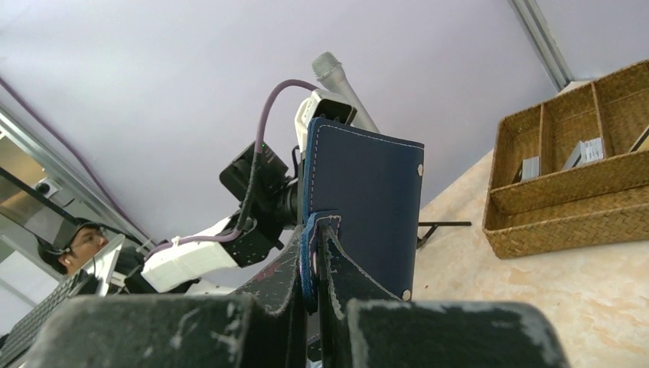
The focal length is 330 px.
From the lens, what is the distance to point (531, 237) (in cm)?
46.4

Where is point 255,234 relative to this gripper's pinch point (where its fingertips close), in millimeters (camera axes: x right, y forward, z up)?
(-80, 254, -38)

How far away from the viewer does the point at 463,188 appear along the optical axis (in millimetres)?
742

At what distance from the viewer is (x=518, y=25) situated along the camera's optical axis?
2.573 feet

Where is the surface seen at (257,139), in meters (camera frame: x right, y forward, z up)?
(-0.077, 0.380, 0.053)

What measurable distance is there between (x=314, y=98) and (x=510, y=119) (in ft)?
1.83

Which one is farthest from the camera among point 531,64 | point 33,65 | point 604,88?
point 531,64

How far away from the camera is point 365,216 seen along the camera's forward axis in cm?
16.3

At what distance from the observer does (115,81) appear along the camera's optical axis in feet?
2.22

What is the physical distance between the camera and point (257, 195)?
38.4cm

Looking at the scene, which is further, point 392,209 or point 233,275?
point 233,275

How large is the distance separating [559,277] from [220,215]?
2.150 ft

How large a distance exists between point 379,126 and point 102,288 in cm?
67.1

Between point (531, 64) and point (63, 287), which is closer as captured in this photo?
point (63, 287)

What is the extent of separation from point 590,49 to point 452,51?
0.28 m

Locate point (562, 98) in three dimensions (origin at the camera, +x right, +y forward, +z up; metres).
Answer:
(0.470, 0.648, 0.173)

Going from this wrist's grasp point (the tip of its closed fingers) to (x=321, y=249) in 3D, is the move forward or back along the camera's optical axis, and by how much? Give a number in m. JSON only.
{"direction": "back", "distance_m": 0.035}

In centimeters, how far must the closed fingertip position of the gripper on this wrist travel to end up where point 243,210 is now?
25.5

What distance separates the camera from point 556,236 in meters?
0.45

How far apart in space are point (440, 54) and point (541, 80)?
0.937ft

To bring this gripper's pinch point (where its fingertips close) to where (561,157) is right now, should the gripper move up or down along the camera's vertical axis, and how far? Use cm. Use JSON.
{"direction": "up", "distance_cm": 7.3}

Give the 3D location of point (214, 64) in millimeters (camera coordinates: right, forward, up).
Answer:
(-233, 699, 257)

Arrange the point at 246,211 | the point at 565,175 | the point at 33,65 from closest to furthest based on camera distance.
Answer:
the point at 246,211, the point at 565,175, the point at 33,65

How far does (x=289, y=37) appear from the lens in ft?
2.33

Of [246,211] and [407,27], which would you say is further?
[407,27]

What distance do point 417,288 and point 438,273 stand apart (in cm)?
4.7

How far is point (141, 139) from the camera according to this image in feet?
2.33
